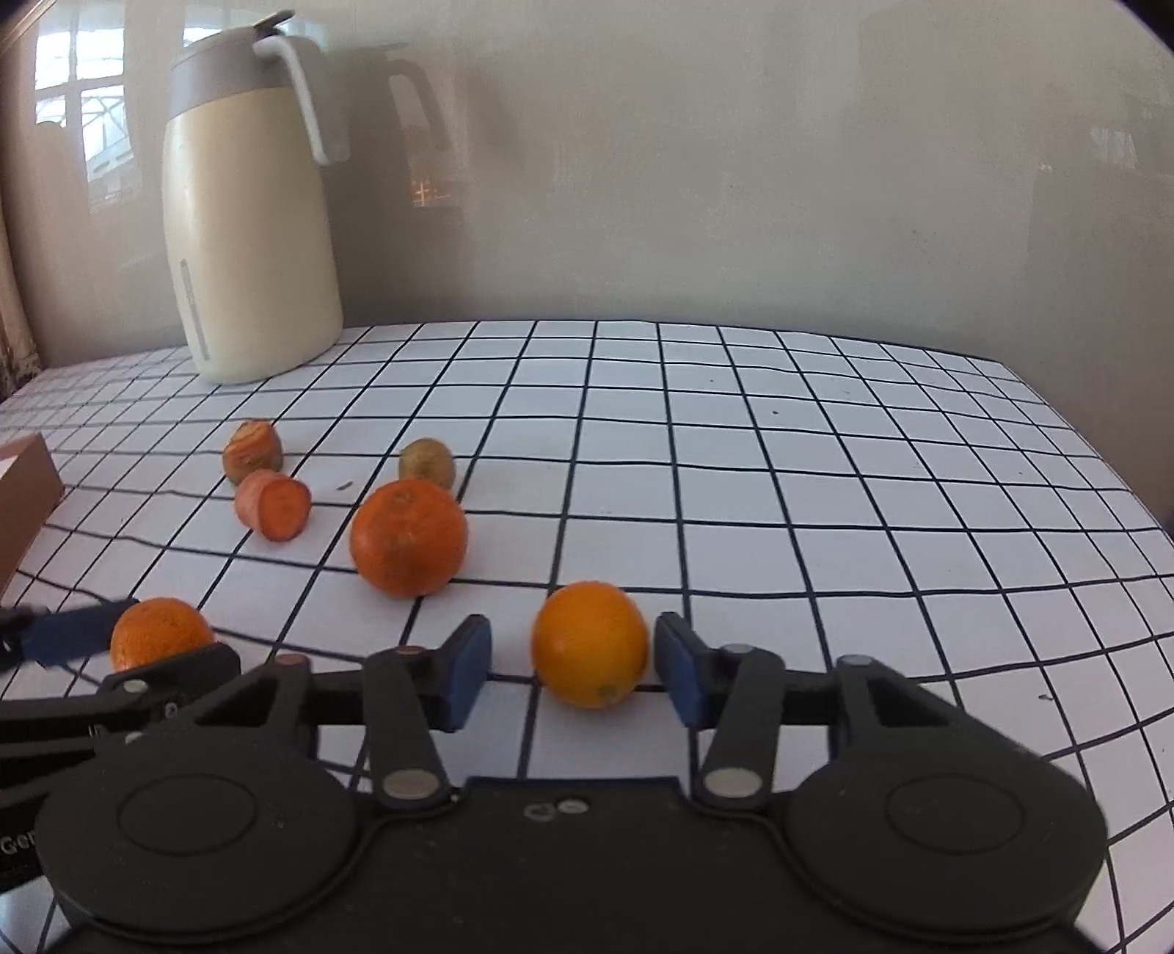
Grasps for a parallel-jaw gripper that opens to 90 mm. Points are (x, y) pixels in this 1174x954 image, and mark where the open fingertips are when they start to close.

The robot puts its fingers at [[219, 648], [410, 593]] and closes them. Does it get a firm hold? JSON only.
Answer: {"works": false, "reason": "finger_hits_object"}

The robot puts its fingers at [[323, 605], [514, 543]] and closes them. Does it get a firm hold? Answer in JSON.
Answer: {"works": true}

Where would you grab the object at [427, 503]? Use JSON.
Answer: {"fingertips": [[338, 588], [490, 537]]}

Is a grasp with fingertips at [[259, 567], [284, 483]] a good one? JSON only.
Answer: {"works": true}

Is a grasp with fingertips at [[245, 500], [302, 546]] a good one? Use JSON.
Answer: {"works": true}

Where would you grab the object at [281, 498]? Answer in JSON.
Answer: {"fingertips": [[219, 522], [340, 514]]}

